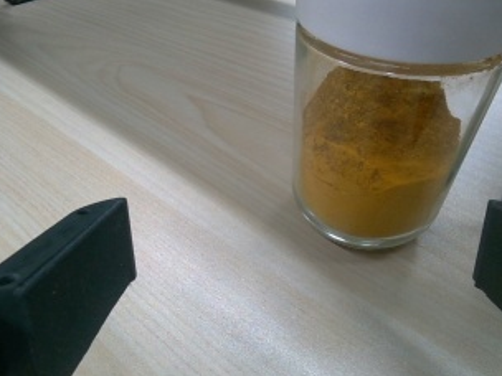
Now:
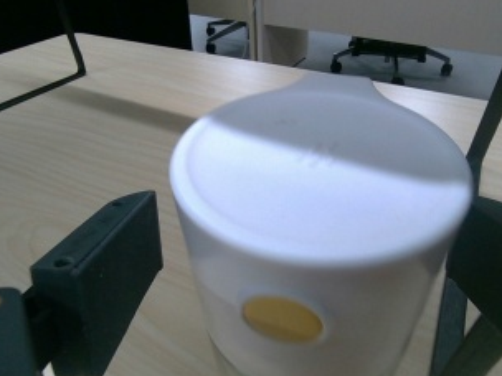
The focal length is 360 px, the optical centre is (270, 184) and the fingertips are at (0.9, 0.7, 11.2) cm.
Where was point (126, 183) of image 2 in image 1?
[203, 42]
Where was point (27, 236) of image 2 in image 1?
[113, 71]
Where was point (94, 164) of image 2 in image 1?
[172, 28]
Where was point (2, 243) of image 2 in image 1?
[92, 73]
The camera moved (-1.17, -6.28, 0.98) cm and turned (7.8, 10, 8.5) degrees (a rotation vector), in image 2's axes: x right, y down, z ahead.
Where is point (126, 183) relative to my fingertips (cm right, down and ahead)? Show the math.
Same point in image 1: (203, 42)
Lens distortion: small
With the camera's turn undone = (203, 42) rotated by (-7.8, -10, -8.5) degrees = (122, 106)
Parallax in y = 106 - 183 = -77 px
Pixels from centre = 106 - 184 = -78 px
Depth = (focal length * move down - pixels from centre * move ahead) / parallax = (360 * (-6.28) - (-78) * 0.98) / (-77) = (-2260.8 - (-76.44)) / (-77) = -2184.36 / (-77) = 28.4 cm
Right of the camera = (x - centre x) * depth / focal length = (126 - 270) * 28.4 / 360 = -11.4 cm
Down from the camera = (y - centre y) * depth / focal length = (183 - 184) * 28.4 / 360 = -0.1 cm
Offset = (right, down, depth) - fingertips = (-11.4, -0.1, 28.4) - (0.9, 0.7, 11.2) = (-12.3, -0.8, 17.2) cm
Would closing now pinch that exact spot? no
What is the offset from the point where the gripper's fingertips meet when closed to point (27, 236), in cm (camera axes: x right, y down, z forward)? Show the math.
Same point in image 1: (113, 71)
Lens distortion: small
With the camera's turn undone = (113, 71) rotated by (-7.8, -10, -8.5) degrees = (25, 145)
Parallax in y = 145 - 236 = -91 px
Pixels from centre = 145 - 184 = -39 px
Depth = (focal length * move down - pixels from centre * move ahead) / parallax = (360 * (-6.28) - (-39) * 0.98) / (-91) = (-2260.8 - (-38.22)) / (-91) = -2222.58 / (-91) = 24.4 cm
Right of the camera ~ -16.6 cm
Down from the camera ~ 3.6 cm
Offset = (right, down, depth) - fingertips = (-16.6, 3.6, 24.4) - (0.9, 0.7, 11.2) = (-17.5, 2.9, 13.2) cm
Would closing now pinch that exact spot? no
